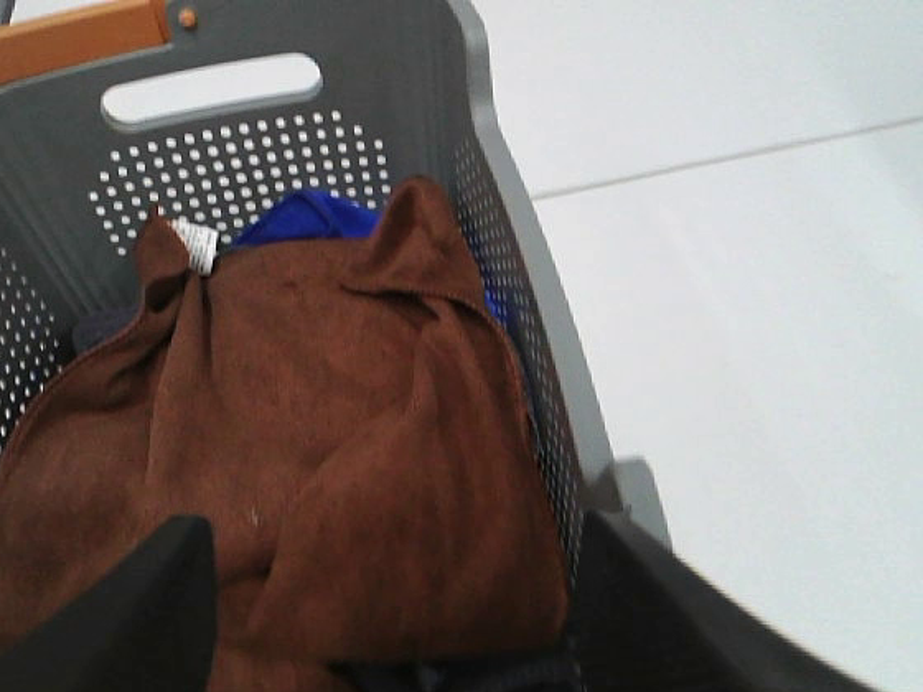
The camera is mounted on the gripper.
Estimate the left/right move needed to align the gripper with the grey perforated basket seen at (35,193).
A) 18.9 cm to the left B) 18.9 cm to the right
A
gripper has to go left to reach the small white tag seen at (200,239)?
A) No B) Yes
B
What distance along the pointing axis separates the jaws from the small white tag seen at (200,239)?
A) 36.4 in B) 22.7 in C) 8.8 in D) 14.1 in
D
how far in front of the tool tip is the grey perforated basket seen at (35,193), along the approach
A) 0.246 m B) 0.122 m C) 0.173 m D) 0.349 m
D
